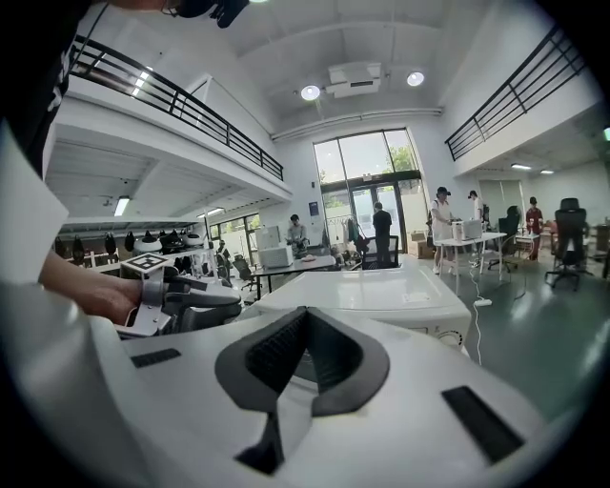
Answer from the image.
Q1. Point (316, 168) and point (424, 285): which is further from the camera?
A1. point (316, 168)

Q2. Depth check: which is nearer the camera, point (337, 231) or point (247, 295)?
A2. point (247, 295)

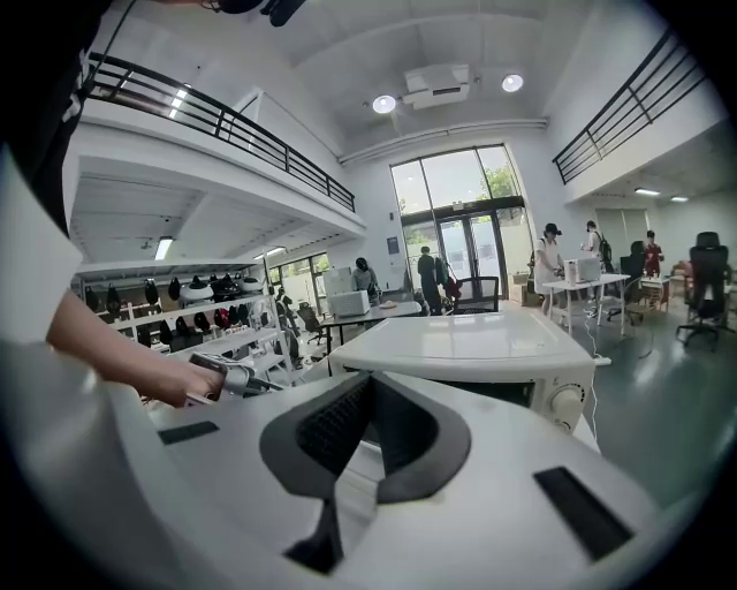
Q3. Point (228, 311) and point (481, 154): which is further from the camera?
A3. point (481, 154)

Q4. Depth check: which is nearer the camera, point (344, 282) or point (212, 282)?
A4. point (212, 282)

